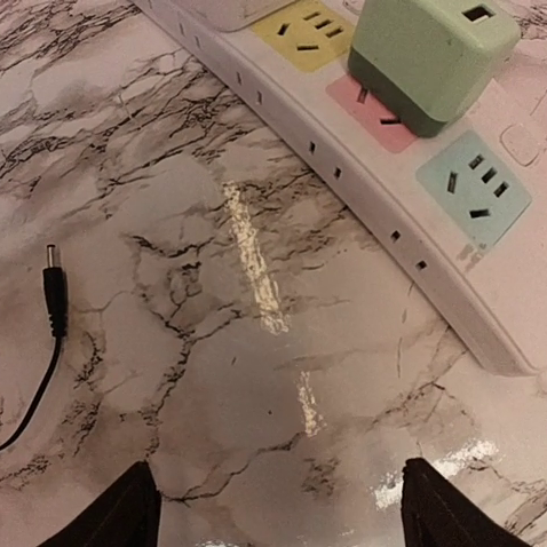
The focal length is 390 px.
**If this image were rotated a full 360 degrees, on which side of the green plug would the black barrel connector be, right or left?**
left

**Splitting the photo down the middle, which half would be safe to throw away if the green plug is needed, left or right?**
left

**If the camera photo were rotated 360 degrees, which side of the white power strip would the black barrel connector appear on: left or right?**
left

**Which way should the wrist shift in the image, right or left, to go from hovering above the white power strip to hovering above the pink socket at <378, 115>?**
left

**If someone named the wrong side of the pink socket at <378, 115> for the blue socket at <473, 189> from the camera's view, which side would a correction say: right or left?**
right

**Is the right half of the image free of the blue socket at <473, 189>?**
no

